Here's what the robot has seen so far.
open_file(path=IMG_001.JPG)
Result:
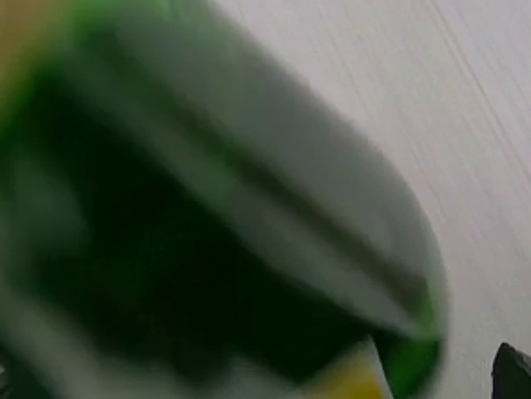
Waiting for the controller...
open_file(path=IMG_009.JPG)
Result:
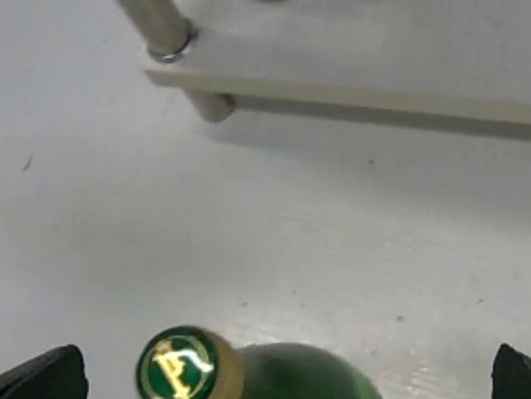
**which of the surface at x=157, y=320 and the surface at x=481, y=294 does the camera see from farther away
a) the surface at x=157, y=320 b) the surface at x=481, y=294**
a

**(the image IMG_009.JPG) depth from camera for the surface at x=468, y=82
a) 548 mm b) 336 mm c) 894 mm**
b

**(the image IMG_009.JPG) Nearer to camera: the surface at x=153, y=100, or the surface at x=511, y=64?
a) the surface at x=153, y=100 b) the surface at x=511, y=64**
b

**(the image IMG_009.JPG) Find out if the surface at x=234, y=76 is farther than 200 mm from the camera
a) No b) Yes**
b

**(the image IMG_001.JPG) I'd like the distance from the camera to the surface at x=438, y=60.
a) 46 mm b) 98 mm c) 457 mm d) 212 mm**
d

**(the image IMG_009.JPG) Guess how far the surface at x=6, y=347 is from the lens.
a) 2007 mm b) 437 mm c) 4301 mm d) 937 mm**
b

